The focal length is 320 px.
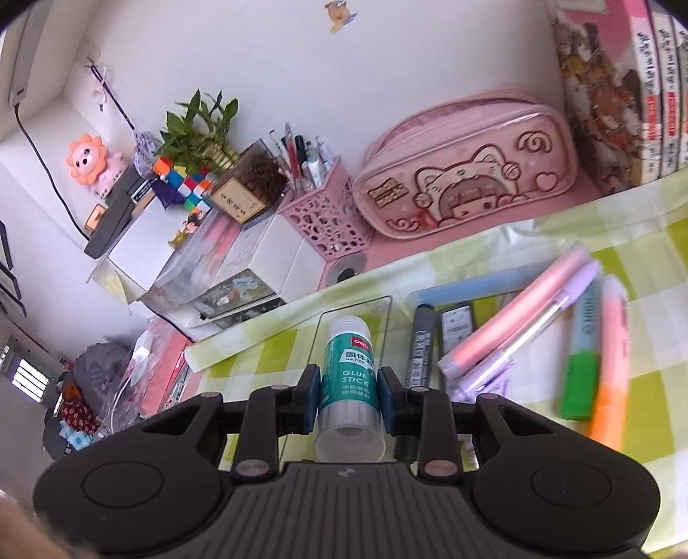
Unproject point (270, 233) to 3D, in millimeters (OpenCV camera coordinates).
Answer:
(-86, -75, 352)

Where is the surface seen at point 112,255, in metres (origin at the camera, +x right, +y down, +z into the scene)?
(-0.275, -0.052, 0.302)

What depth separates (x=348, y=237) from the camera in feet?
1.254

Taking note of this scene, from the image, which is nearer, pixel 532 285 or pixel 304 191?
pixel 532 285

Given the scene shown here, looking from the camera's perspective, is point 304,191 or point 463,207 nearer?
point 463,207

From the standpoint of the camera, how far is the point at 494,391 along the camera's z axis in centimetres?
17.7

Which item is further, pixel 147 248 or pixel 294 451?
pixel 147 248

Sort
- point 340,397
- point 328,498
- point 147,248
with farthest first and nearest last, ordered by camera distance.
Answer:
1. point 147,248
2. point 340,397
3. point 328,498

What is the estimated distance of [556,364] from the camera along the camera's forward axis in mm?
176

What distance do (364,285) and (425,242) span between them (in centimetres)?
8.5

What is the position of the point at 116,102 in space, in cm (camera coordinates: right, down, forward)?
(-33.4, -28.6, 30.7)

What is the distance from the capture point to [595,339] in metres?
0.154

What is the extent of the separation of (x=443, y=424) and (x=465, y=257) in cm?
22.2

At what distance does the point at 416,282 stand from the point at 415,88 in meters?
0.208

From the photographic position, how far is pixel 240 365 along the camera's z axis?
0.397 metres

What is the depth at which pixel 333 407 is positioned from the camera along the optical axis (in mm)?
115

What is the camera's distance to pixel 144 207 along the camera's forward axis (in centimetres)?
34.7

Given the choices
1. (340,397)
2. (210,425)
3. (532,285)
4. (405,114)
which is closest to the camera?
(210,425)

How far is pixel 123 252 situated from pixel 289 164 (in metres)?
0.226

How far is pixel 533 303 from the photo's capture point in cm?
18.4

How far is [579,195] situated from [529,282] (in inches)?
4.92

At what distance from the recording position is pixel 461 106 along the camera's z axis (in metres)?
0.250

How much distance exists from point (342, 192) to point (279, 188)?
8.3cm
